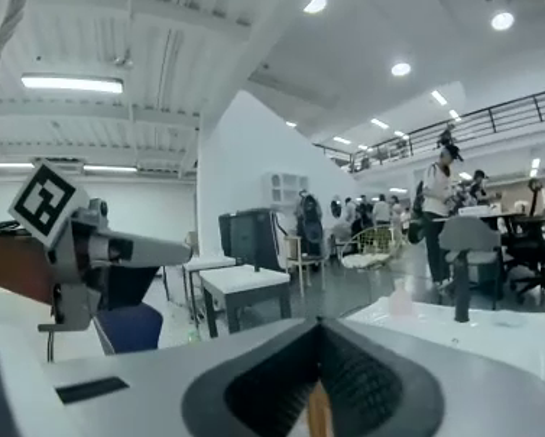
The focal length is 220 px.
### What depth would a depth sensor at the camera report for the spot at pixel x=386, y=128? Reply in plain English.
The depth of the spot at pixel x=386, y=128 is 7.24 m.

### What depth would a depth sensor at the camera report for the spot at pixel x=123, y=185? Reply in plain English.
The depth of the spot at pixel x=123, y=185 is 4.85 m.

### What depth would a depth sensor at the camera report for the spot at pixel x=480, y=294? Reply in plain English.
The depth of the spot at pixel x=480, y=294 is 1.39 m.

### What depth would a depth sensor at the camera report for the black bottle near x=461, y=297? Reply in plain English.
The depth of the black bottle near x=461, y=297 is 0.42 m.

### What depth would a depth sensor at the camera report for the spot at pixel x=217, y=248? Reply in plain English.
The depth of the spot at pixel x=217, y=248 is 2.88 m.

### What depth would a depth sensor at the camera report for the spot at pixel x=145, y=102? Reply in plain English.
The depth of the spot at pixel x=145, y=102 is 2.76 m.

